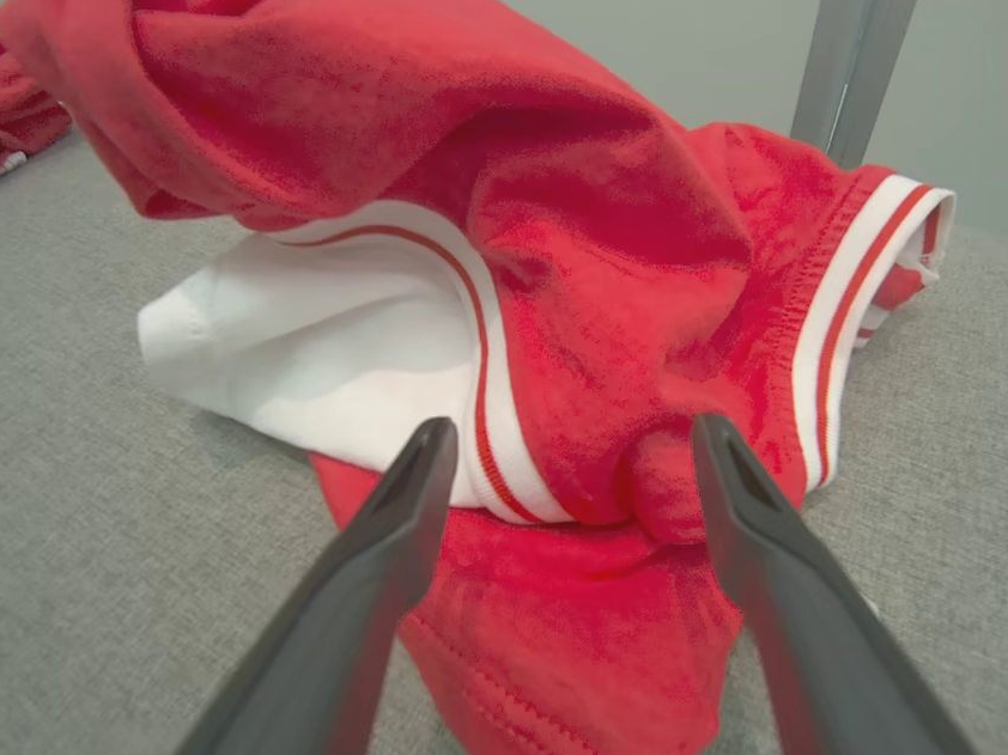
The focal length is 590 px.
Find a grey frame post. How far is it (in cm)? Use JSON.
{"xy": [879, 0], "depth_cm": 43.9}
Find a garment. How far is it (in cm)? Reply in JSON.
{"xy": [544, 266], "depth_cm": 12.9}
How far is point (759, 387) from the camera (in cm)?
15.5
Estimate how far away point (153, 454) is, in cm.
17.6
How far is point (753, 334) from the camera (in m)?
0.163
